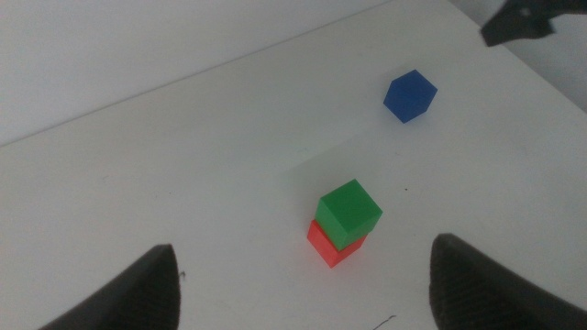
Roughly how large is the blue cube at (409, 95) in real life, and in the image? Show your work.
Physical size ≈ 6.7 cm
Endpoints: (393, 112), (425, 79)
Size in pixels = sqrt((425 - 393)^2 + (112 - 79)^2) = 46 px
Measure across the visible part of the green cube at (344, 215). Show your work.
Physical size ≈ 6.3 cm
Endpoints: (324, 230), (369, 197)
Size in pixels = sqrt((369 - 324)^2 + (230 - 197)^2) = 56 px
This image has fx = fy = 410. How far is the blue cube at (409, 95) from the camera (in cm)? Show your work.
Distance from the camera = focal length * physical size / size in pixels = 410 * 6.7 / 46 = 59.7 cm
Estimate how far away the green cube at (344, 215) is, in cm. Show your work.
Distance from the camera = focal length * physical size / size in pixels = 410 * 6.3 / 56 = 46.1 cm
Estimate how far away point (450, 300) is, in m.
0.106
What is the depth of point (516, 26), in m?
0.373
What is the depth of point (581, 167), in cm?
62.3
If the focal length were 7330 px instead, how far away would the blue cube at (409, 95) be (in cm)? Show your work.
Distance from the camera = focal length * physical size / size in pixels = 7330 * 6.7 / 46 = 1067.6 cm
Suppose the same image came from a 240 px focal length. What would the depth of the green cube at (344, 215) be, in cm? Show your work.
Distance from the camera = focal length * physical size / size in pixels = 240 * 6.3 / 56 = 27.0 cm
